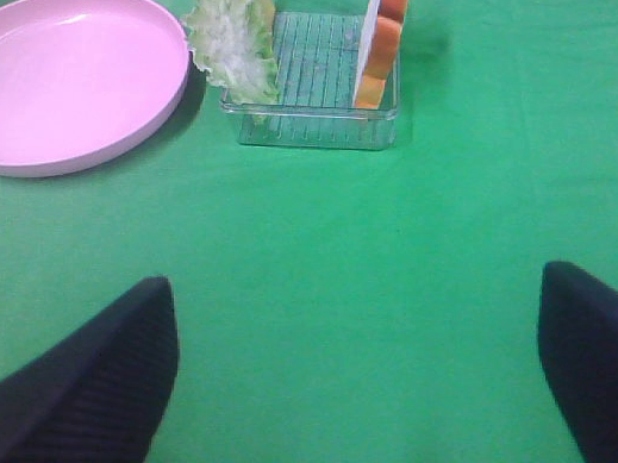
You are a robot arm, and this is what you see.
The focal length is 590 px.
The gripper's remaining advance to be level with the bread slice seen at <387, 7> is 31.4 cm.
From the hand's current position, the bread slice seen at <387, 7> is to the right.
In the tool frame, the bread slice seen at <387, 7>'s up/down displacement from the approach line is 2.2 cm up.
